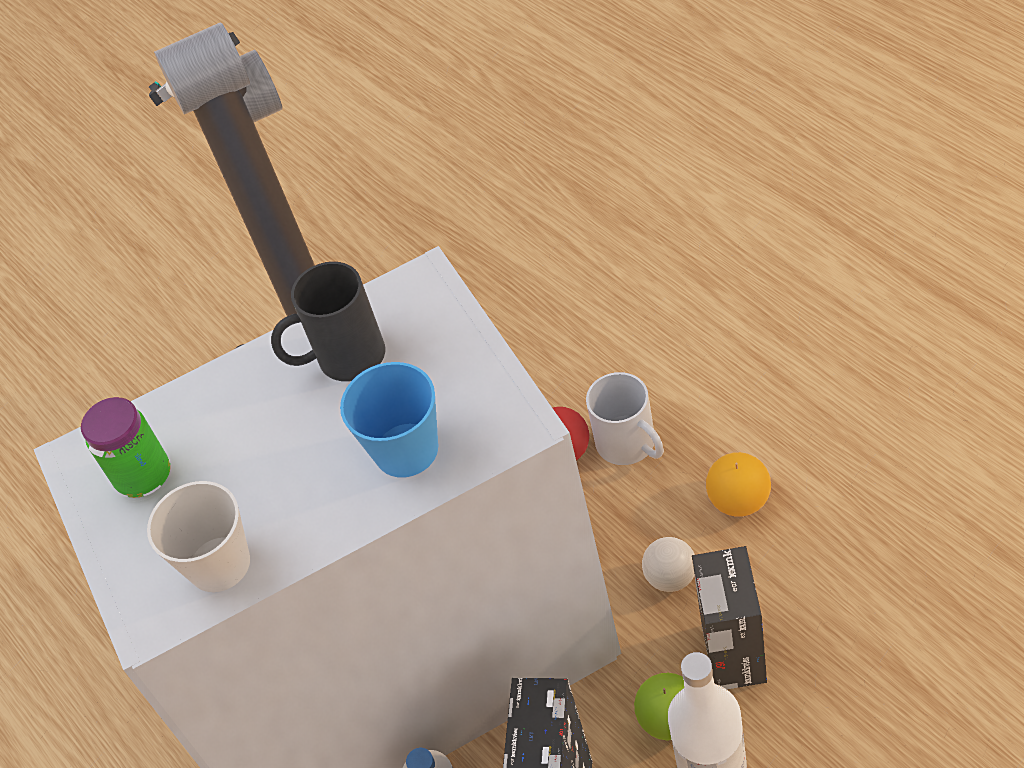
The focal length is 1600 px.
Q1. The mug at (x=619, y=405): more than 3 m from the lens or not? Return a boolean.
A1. False

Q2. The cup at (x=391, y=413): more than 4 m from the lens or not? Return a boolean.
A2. False

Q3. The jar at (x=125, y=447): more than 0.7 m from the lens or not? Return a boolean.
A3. True

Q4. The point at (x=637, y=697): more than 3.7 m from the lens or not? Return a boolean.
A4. False

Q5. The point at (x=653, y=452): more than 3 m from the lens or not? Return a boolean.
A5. False

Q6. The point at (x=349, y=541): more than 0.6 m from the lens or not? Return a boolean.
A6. True

